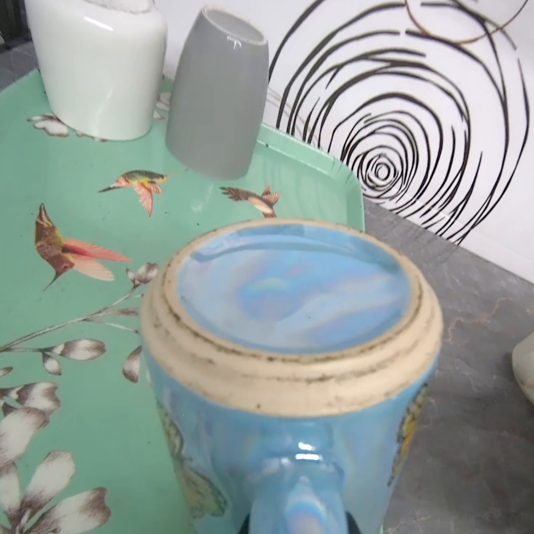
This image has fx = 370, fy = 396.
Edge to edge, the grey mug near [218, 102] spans 0.073m.
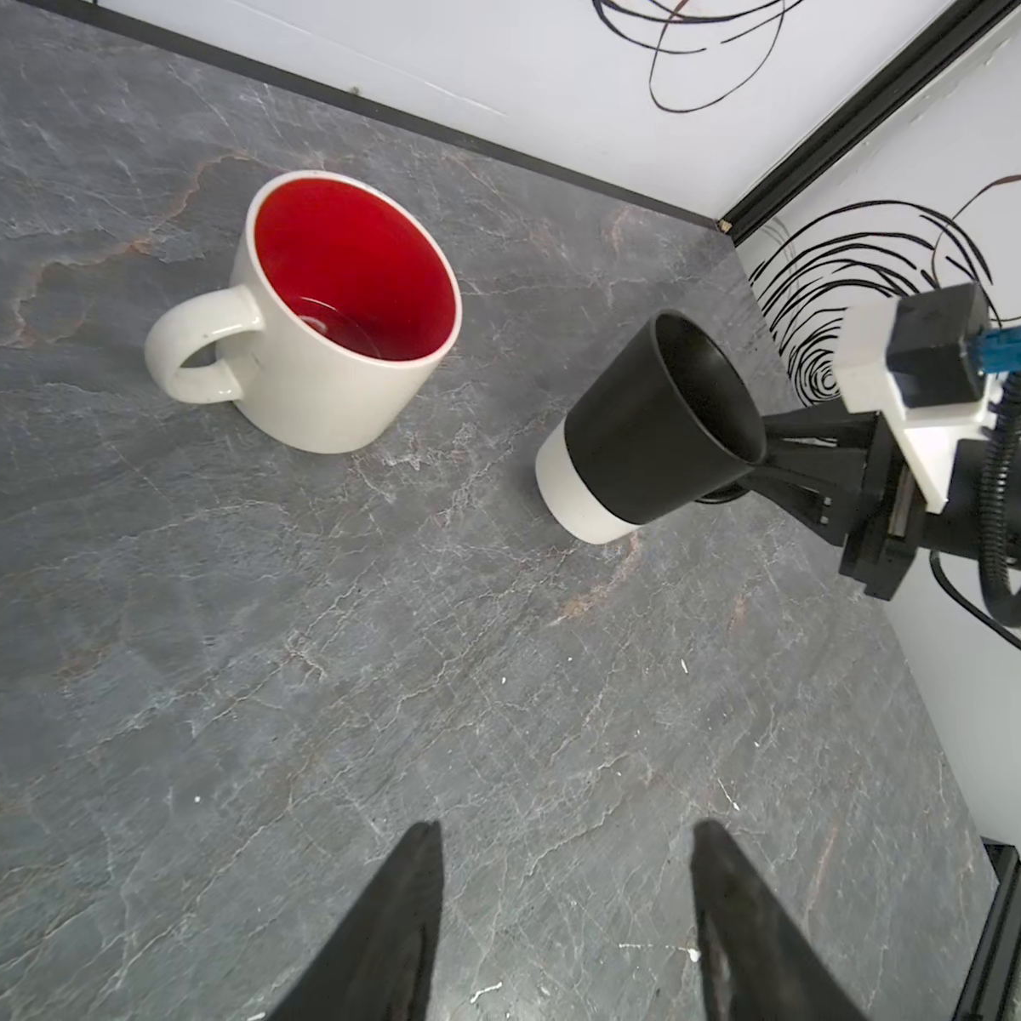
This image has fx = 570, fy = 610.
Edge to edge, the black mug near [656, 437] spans 0.073m.
